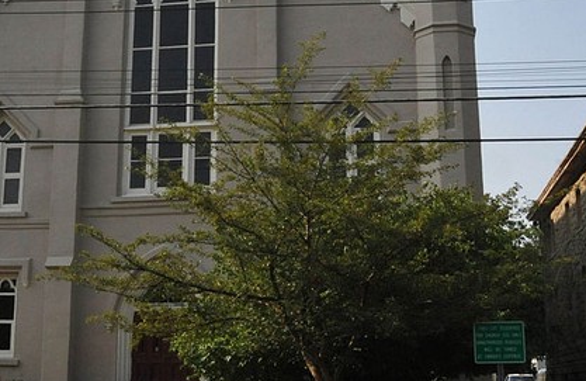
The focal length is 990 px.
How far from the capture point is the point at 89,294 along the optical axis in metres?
24.1

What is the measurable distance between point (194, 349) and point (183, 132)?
15.8 feet

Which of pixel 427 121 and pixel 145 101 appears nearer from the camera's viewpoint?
pixel 427 121

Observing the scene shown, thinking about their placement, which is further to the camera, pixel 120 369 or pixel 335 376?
pixel 120 369

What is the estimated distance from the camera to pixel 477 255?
1822cm

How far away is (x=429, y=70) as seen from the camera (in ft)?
75.5

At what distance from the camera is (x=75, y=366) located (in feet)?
77.8

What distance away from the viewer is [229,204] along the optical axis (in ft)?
47.1

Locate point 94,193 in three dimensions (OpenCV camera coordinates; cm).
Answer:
(-492, 8, 2440)

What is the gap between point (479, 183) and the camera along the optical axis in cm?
2256

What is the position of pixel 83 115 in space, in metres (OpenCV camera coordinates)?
(-5.29, -1.87, 24.68)

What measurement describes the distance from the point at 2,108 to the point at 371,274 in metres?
14.3

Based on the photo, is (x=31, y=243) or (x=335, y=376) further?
(x=31, y=243)

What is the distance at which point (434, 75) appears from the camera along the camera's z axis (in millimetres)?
22873

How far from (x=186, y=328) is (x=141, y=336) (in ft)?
2.31

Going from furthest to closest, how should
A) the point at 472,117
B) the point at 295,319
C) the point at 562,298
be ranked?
1. the point at 562,298
2. the point at 472,117
3. the point at 295,319

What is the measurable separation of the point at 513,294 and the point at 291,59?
32.2ft

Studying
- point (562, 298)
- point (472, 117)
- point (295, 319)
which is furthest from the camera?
point (562, 298)

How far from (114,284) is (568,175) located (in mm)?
22522

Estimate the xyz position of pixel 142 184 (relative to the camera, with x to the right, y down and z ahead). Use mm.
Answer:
(-3758, -135, 24625)

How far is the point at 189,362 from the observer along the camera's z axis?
18.4 m

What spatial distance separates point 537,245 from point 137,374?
10324 millimetres

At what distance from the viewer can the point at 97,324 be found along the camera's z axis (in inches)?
934
